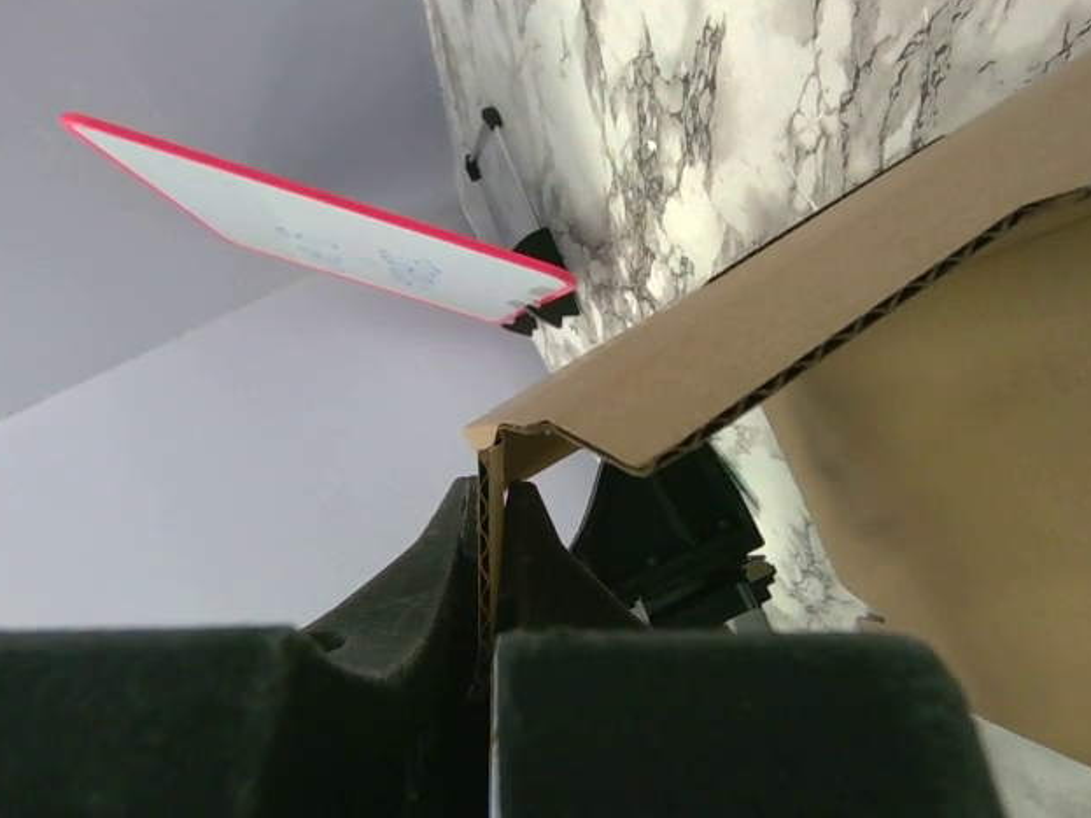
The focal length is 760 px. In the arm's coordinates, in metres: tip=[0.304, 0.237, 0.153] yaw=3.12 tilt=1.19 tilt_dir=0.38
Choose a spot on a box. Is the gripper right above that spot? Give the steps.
Box: pixel (1020, 414)
Where the gripper would land: (1078, 243)
Gap right in the image: about 0.027 m (measured in the arm's xy plane; from this camera angle, the point appears left of the landing spot)
Gap up in the image: about -0.047 m
Image right, in the arm's axes = (cos(yaw), sin(yaw)) = (cos(3.12), sin(3.12)) = (-1.000, 0.022)
Image up, in the arm's axes = (-sin(yaw), cos(yaw)) = (-0.022, -1.000)
Move = gap right * image right + gap up * image up = 0.027 * (-1.000, 0.022) + (-0.047) * (-0.022, -1.000) = (-0.026, 0.048) m
New position = tip + move = (0.304, 0.237) + (-0.026, 0.048) = (0.278, 0.285) m
Length of the move = sqrt((-0.026)^2 + 0.048^2) = 0.055 m
Lined up (within 0.02 m)? 0.055 >= 0.02, so no
